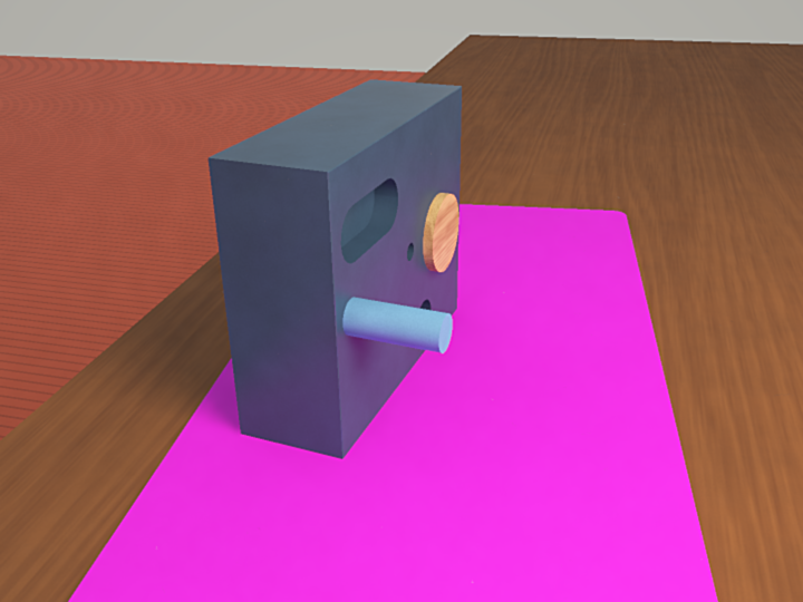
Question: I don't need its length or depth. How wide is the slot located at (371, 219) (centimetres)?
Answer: 3 cm

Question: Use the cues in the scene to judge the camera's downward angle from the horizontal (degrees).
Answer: 26°

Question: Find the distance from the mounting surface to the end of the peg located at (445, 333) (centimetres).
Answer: 5 cm

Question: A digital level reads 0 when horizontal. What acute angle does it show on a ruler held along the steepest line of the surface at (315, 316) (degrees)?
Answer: 90°

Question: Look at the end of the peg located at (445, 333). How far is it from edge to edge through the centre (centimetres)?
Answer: 2 cm

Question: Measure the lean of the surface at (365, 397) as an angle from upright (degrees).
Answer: 0°

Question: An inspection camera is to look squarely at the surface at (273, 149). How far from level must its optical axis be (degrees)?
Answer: 90°

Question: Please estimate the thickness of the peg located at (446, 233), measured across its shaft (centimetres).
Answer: 5 cm

